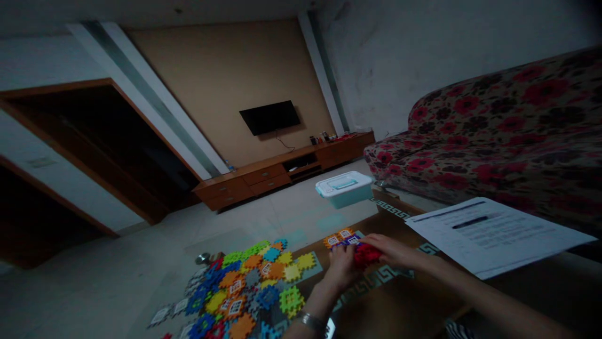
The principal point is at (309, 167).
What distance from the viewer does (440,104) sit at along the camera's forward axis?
121.4 centimetres

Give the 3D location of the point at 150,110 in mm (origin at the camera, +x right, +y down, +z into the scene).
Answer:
(-1640, -780, 1542)

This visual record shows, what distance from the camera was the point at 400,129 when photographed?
2036 millimetres

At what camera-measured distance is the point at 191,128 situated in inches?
70.33

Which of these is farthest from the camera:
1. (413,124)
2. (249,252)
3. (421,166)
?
(413,124)

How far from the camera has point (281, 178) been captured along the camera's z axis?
2010 millimetres

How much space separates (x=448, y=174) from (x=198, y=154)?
8.113 feet

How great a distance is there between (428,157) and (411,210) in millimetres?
549

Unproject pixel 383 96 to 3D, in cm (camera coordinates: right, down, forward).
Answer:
(97.8, -121.4, 193.9)

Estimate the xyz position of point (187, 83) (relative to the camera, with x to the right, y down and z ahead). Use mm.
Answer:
(-1390, -1259, 1699)

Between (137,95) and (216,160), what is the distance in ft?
3.557

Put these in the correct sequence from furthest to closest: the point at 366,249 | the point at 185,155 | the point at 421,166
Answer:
the point at 185,155
the point at 421,166
the point at 366,249

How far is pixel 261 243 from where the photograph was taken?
1.981 feet

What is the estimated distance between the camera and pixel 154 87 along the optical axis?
1.422 metres

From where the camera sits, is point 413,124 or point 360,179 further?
point 413,124

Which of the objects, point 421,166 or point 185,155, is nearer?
point 421,166

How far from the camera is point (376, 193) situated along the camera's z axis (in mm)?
866

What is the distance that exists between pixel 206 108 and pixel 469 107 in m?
2.571

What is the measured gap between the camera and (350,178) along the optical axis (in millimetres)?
742

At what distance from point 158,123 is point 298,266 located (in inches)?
89.56

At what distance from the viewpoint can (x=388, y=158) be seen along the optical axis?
1.177m

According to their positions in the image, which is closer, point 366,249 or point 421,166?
point 366,249

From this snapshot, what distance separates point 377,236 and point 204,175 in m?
2.284
